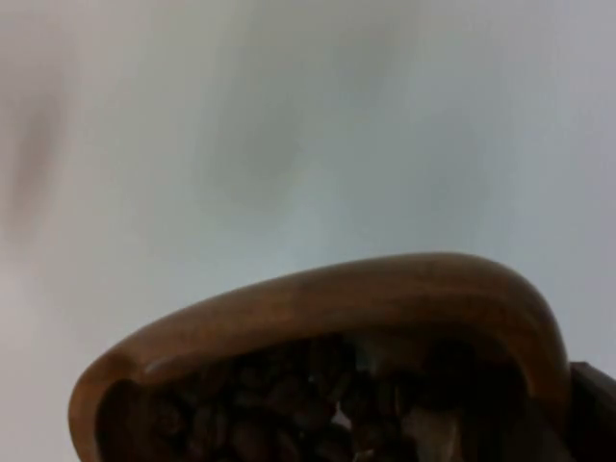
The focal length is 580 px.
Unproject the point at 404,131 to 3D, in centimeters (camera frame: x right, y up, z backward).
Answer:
(6.2, 7.5, -37.6)

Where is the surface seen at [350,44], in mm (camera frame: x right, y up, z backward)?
(28, 129, -374)

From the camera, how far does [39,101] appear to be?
0.373m

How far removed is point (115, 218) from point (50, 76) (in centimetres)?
9.8

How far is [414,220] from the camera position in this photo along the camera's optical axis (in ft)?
1.239

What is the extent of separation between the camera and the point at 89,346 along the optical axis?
378 millimetres

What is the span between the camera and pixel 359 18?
374mm

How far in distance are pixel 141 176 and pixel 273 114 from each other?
0.307 feet

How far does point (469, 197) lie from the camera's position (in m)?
0.378

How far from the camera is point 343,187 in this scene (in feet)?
1.236

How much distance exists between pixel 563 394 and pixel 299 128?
0.291m

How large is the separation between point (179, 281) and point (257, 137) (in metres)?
0.105

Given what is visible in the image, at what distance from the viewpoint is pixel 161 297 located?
37.8cm

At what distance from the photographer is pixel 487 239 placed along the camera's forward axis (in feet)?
1.242

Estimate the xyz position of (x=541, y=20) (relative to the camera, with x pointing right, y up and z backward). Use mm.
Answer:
(148, 144, -375)

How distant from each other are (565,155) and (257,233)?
0.203 meters

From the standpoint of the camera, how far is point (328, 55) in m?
0.374
